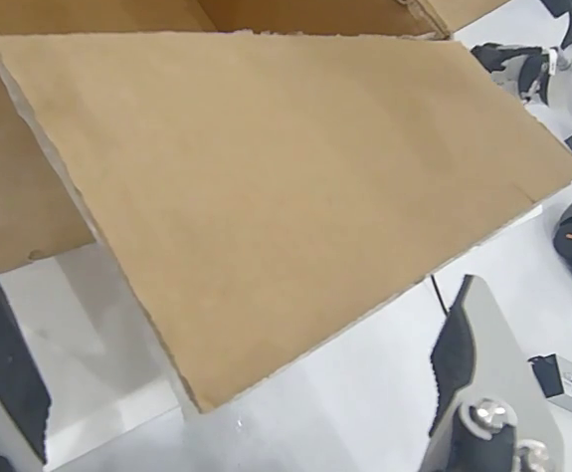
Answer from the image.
Operator: What's the range from the camera to pixel (355,134)? [meters]
Robot: 0.192 metres or so.
Operator: What's the range from the camera to pixel (89,442)? [meters]
Robot: 0.233 metres or so.
Operator: What's the range from the camera to pixel (337,263)? [meters]
Robot: 0.148 metres or so.
Operator: What's the range from the camera to pixel (59,438)? [meters]
Robot: 0.226 metres or so.
Operator: What's the range from the camera to pixel (441,82)? [meters]
Robot: 0.267 metres or so.
Operator: What's the range from the camera to pixel (44,258)? [meters]
Robot: 0.266 metres or so.
Operator: Any idea how far pixel (441,82) is from pixel (44,258)? [meters]
Robot: It comes to 0.243 metres.
